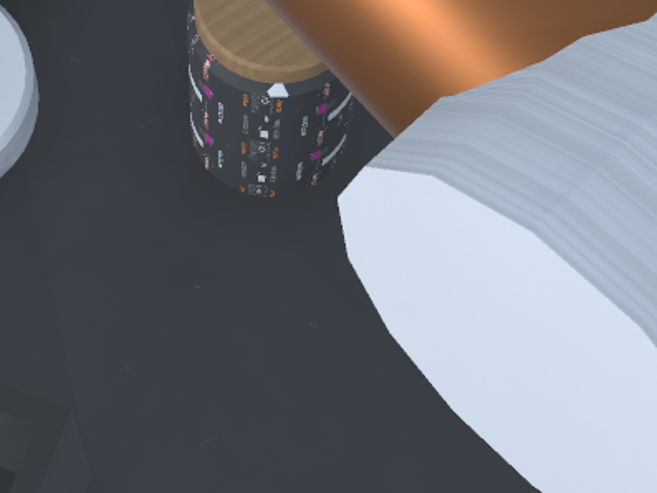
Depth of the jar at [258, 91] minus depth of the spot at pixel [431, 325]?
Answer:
~45 cm
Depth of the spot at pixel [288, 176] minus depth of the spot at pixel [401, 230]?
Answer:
~56 cm
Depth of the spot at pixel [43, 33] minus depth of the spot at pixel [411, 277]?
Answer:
~61 cm
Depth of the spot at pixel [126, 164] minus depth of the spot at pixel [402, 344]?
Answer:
~55 cm
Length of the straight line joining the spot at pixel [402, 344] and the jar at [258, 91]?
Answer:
~44 cm
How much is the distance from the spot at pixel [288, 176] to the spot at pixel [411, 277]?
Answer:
~55 cm
